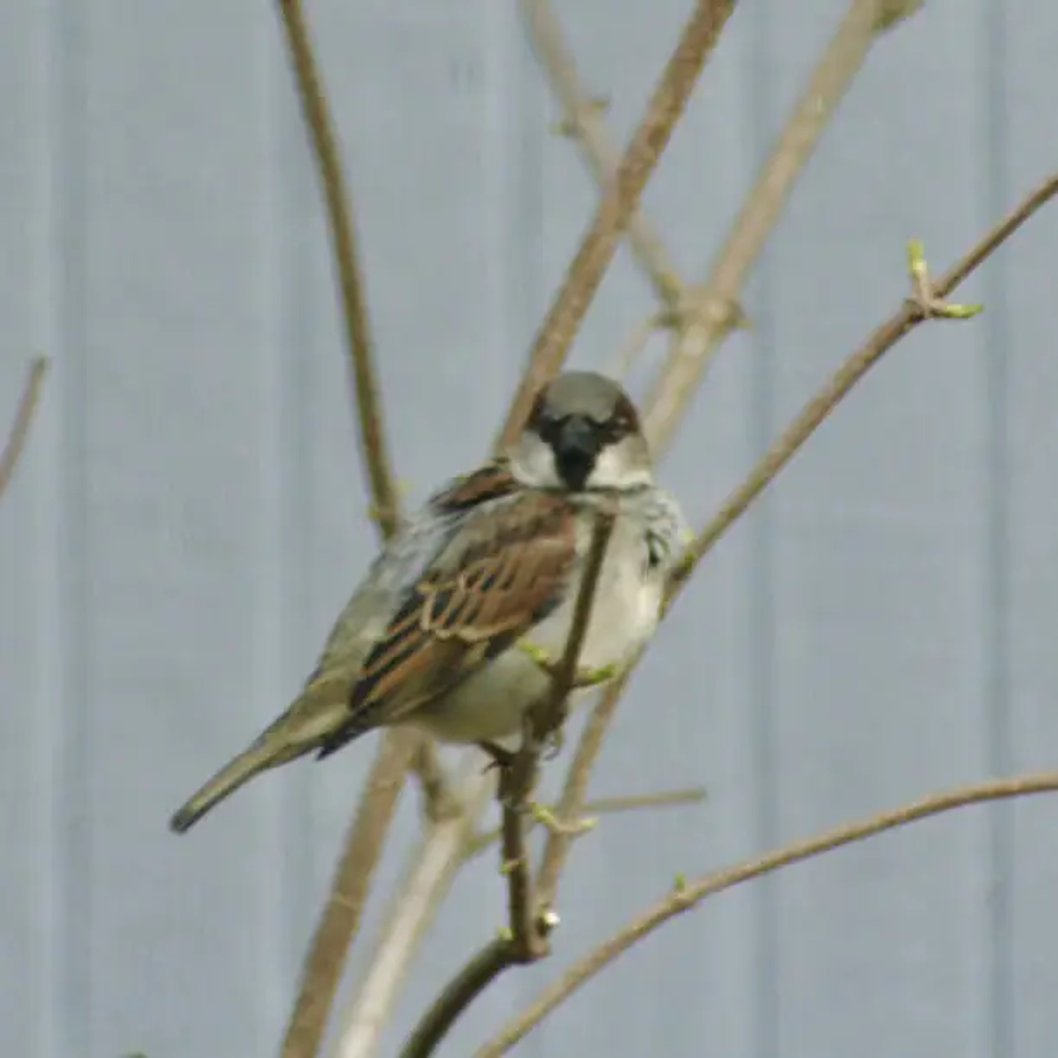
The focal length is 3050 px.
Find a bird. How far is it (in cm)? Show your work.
Pixel: (491, 593)
Opposite edges: (180, 832), (647, 453)
Size in pixels = sqrt((647 - 180)**2 + (832 - 453)**2) = 601 px
True size ~ 13.4 cm
Distance from the camera = focal length * true size / size in pixels = 3050 * 13.4 / 601 = 68.0 cm
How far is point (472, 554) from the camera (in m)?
0.679
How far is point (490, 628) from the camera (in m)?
0.678
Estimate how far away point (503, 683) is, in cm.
67.9
